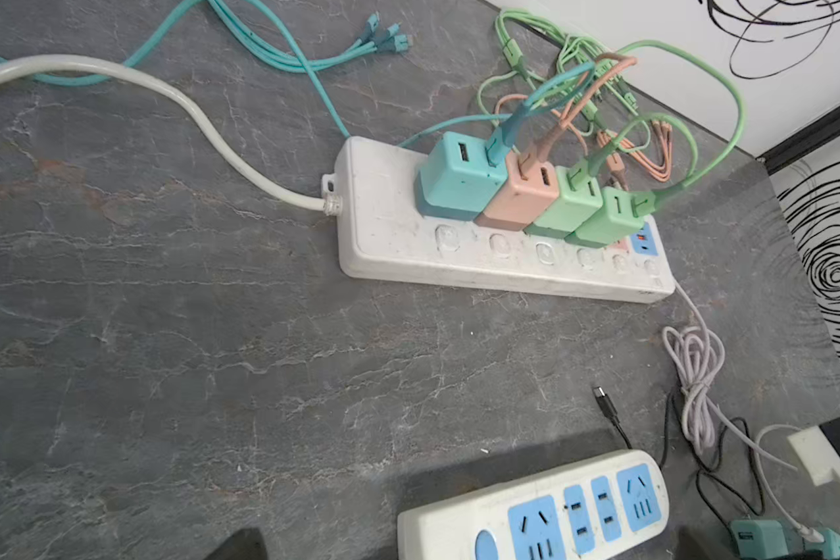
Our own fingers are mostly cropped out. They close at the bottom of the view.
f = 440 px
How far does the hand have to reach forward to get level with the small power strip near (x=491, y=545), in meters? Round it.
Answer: 0.08 m
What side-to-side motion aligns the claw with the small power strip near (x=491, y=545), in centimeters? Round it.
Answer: Right 1 cm
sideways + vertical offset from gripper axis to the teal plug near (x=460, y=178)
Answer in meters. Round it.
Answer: Left 0.01 m, up 0.03 m
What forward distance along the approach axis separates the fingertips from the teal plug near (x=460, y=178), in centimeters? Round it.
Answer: 18 cm
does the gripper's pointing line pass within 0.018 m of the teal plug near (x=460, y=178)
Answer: No
